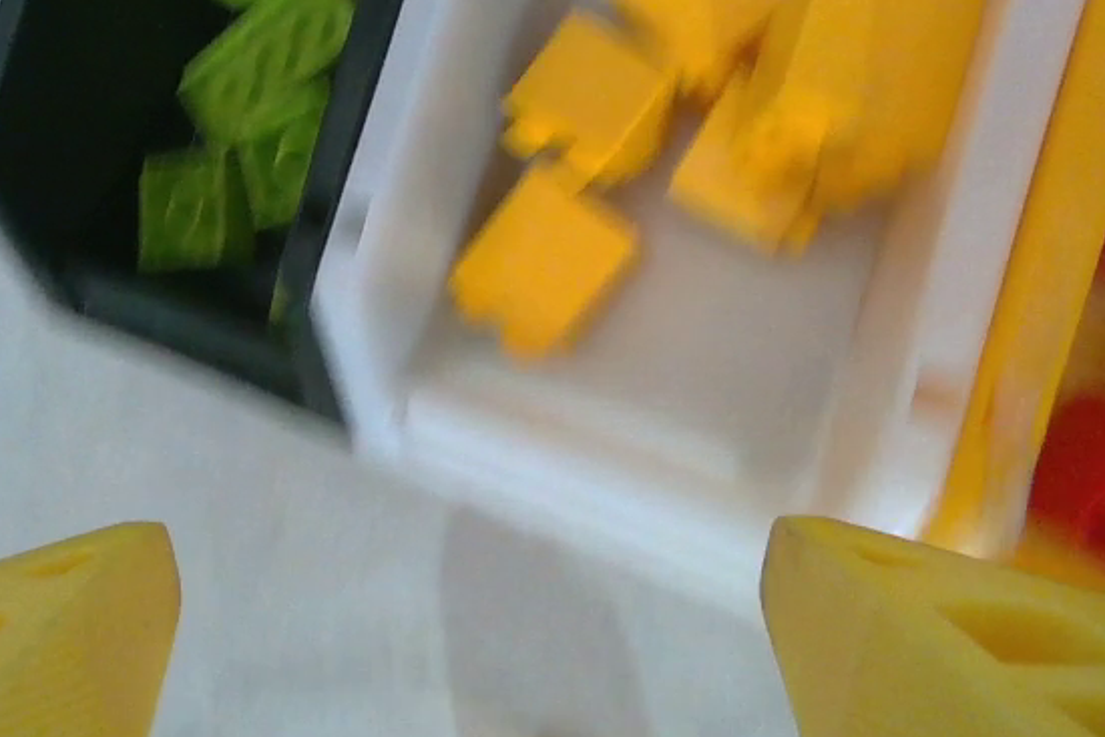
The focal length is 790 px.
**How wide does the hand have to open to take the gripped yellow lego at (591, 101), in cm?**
4.0

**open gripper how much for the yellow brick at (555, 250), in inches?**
1.4

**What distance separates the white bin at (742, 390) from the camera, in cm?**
20.7

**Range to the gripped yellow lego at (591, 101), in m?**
0.194

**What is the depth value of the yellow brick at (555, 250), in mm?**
196

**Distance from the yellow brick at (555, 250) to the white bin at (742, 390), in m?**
0.064

